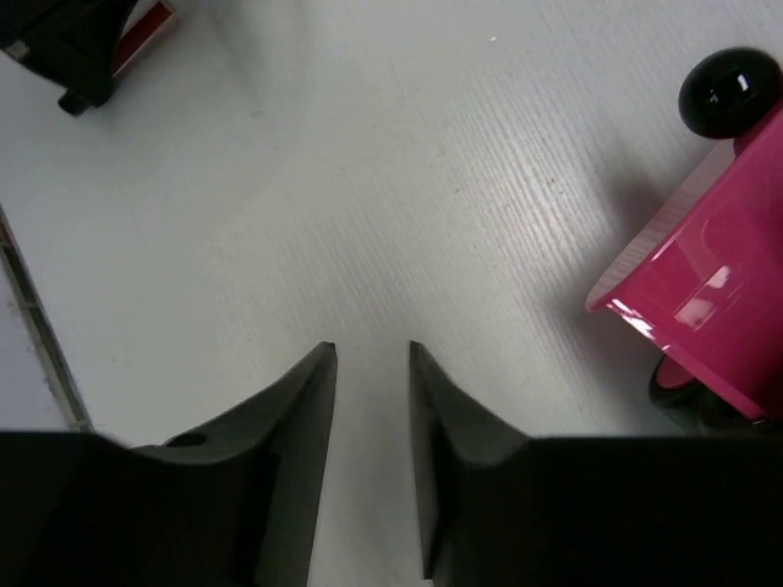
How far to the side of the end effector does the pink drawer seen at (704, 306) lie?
Should be 123 mm right.
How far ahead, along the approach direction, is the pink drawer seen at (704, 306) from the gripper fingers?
30 mm more.
